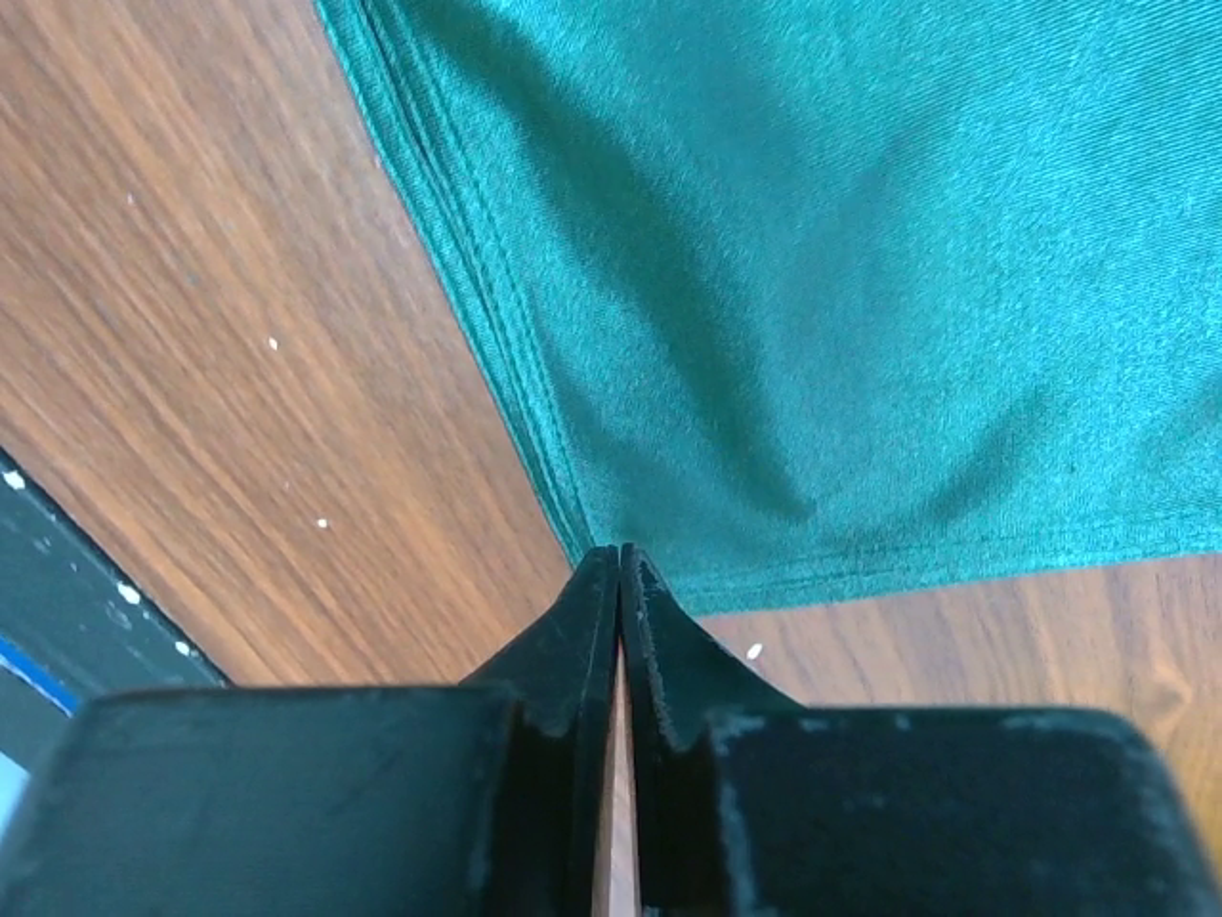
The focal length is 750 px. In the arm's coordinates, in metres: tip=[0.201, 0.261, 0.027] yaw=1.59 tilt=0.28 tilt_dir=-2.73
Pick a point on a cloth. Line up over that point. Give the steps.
Cloth: at (833, 291)
Going straight down, the gripper lands at: (628, 511)
Gap right in the image ≈ 0.035 m
Gap up in the image ≈ 0.052 m
Image right, in the arm's axes = (cos(yaw), sin(yaw)) = (cos(1.59), sin(1.59)) = (-0.019, 1.000)
Image up, in the arm's axes = (-sin(yaw), cos(yaw)) = (-1.000, -0.019)
Move = gap right × image right + gap up × image up = 0.035 × (-0.019, 1.000) + 0.052 × (-1.000, -0.019) = (-0.053, 0.034) m
Goal = tip + move = (0.201, 0.261) + (-0.053, 0.034) = (0.148, 0.295) m
Distance to move = √((-0.053)² + 0.034²) = 0.063 m
Lined up before the move (within 0.02 m)? 0.063 ≥ 0.02, so no
